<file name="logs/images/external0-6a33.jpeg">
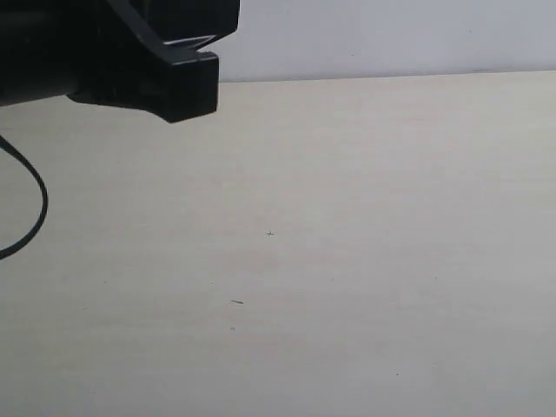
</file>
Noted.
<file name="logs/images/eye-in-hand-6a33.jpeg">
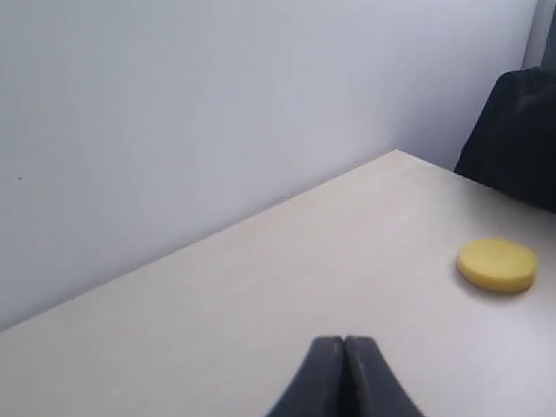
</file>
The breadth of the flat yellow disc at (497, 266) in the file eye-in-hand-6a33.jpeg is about 102 mm.
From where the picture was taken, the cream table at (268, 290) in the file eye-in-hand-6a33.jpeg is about 672 mm away.
